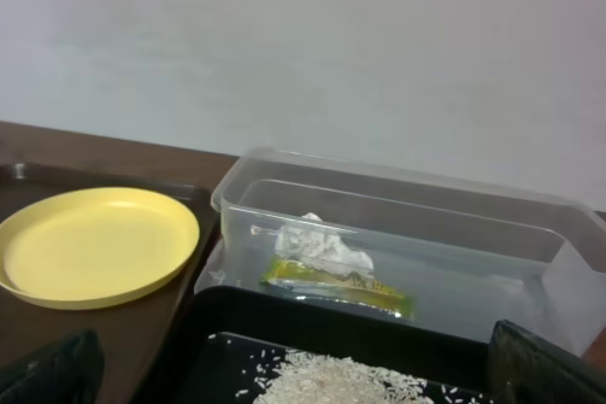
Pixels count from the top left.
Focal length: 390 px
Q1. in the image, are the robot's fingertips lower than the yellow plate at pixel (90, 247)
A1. yes

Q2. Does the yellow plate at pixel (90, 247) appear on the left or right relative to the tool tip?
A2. left

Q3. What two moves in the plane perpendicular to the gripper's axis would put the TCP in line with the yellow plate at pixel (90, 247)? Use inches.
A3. left by 7.5 in, then down by 4.5 in

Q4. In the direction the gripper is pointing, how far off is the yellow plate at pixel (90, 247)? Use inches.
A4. 10.1 in

